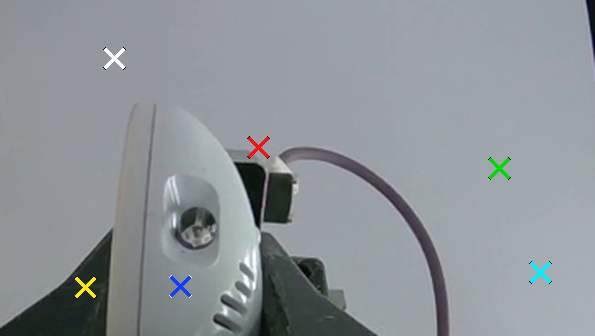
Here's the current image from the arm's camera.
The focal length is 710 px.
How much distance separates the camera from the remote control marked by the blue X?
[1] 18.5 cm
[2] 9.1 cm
2
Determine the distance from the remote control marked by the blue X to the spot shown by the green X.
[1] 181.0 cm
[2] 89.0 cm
2
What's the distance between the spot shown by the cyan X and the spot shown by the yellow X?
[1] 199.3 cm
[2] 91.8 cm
2
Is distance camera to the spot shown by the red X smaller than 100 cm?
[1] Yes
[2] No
1
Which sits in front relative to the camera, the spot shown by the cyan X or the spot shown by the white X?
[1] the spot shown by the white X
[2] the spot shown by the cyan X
1
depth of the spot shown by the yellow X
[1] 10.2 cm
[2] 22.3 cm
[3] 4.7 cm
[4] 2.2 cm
1
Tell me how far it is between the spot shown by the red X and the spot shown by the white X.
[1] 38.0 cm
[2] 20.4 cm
2
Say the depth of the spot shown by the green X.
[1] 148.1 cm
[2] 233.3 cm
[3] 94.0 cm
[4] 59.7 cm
3
